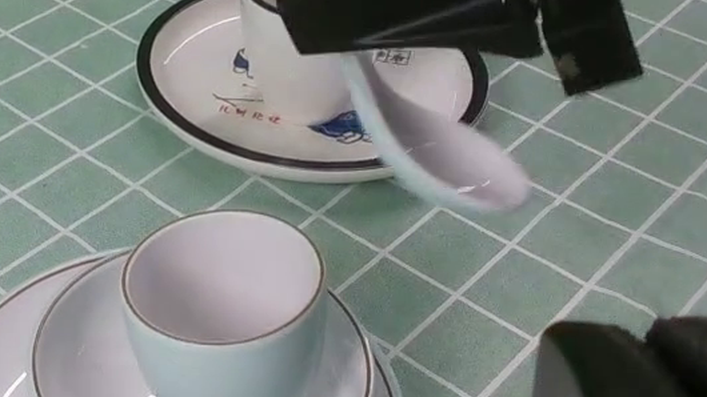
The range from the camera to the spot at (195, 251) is 45.5 centimetres.
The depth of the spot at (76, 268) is 52.3 centimetres.
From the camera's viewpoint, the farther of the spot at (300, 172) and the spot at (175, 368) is the spot at (300, 172).
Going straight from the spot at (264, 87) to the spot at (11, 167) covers 14.1 centimetres.
